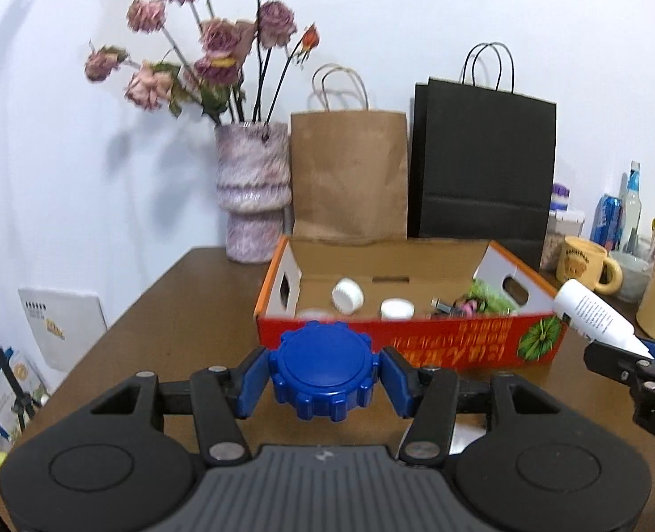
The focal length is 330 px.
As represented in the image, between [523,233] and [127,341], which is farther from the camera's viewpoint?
[523,233]

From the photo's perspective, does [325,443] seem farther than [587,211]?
No

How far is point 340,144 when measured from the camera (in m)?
0.55

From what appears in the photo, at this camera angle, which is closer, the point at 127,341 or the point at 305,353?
the point at 305,353

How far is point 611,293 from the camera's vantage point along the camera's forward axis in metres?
0.44

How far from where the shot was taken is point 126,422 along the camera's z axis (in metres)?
0.06

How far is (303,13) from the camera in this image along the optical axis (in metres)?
0.50

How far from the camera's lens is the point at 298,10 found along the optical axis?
49.8 centimetres

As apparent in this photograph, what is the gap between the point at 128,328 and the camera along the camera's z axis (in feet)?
1.21

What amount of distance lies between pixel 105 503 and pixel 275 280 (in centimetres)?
32.8

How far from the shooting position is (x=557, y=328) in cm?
29.0

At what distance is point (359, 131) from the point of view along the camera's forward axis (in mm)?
537

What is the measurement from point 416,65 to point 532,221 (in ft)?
1.18

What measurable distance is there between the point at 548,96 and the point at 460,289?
0.48 metres

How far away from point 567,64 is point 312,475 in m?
0.84

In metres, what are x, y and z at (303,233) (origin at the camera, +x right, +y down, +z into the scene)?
(-0.043, -0.059, 0.602)

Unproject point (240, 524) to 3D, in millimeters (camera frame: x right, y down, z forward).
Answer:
(-13, 40, 38)

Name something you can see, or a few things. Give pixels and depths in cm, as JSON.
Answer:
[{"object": "black bag", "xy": [483, 165], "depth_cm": 49.6}, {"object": "blue ridged lid", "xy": [323, 375], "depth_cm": 13.3}, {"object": "red box", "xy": [417, 336], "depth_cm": 28.6}, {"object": "brown bag", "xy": [350, 174], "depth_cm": 55.8}, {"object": "worktop", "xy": [171, 312], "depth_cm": 41.2}]
